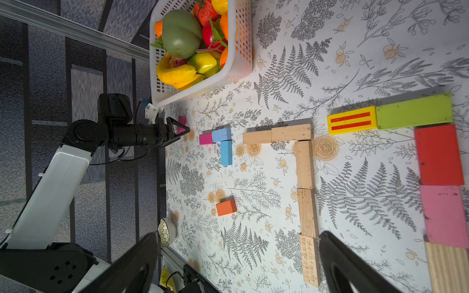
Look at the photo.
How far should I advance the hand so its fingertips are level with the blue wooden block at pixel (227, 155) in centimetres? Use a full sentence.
Looking down the gripper's axis, the fingertips are behind the blue wooden block at pixel (227, 155) by 29.9cm.
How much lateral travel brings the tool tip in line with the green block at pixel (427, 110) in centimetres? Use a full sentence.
The left/right displacement of the green block at pixel (427, 110) relative to the tool tip is 21.4cm right.
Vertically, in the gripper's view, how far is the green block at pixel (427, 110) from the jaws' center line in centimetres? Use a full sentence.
Aligning the fingers with the green block at pixel (427, 110), as seen in the wrist camera, takes a vertical move of 4.0cm up.
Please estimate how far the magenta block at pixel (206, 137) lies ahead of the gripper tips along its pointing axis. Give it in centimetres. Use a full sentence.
In the pointing direction, the distance still to close between the jaws and the magenta block at pixel (206, 137) is 36.8cm.
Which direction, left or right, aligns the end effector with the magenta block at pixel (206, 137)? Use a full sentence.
The lateral correction needed for the magenta block at pixel (206, 137) is to the left.
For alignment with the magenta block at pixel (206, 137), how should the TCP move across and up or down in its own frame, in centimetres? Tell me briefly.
The gripper should go 9.1cm left and 9.8cm down.
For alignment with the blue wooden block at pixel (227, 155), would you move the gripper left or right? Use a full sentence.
To reach the blue wooden block at pixel (227, 155), the hand has to go left.
